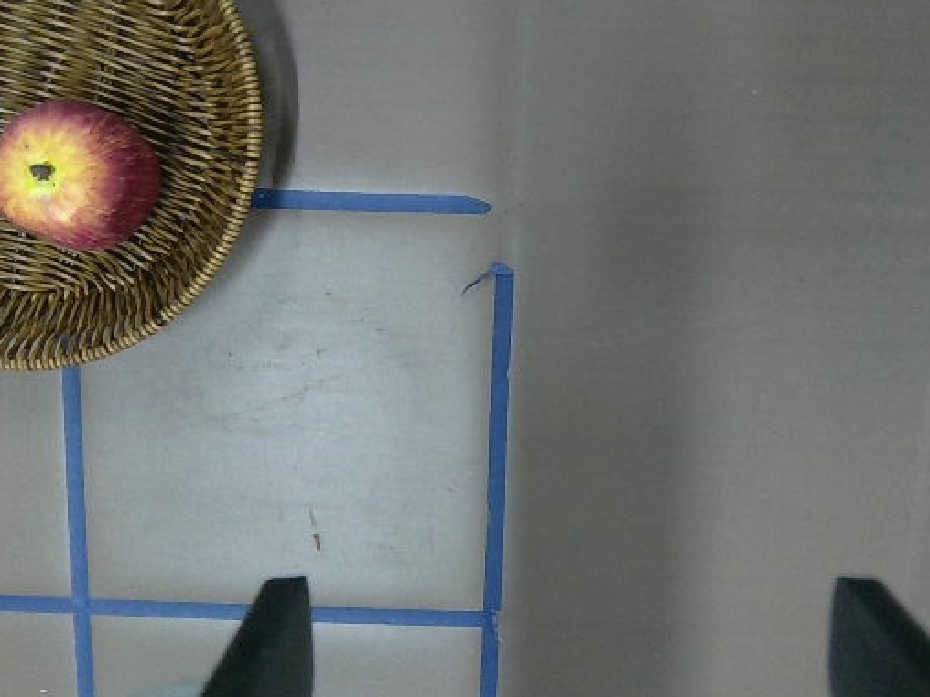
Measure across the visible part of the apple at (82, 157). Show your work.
Actual size ~ 6.5 cm
Edges: (48, 238), (103, 109)
Size in the image = sqrt((103 - 48)**2 + (238 - 109)**2) = 140 px
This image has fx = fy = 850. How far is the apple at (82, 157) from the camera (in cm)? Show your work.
Distance = focal length * actual size / size in the image = 850 * 6.5 / 140 = 39.5 cm
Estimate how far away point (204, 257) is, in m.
0.42
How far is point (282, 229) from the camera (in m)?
0.45
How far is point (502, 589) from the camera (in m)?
0.48
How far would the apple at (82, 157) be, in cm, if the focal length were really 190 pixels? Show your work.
Distance = focal length * actual size / size in the image = 190 * 6.5 / 140 = 8.8 cm
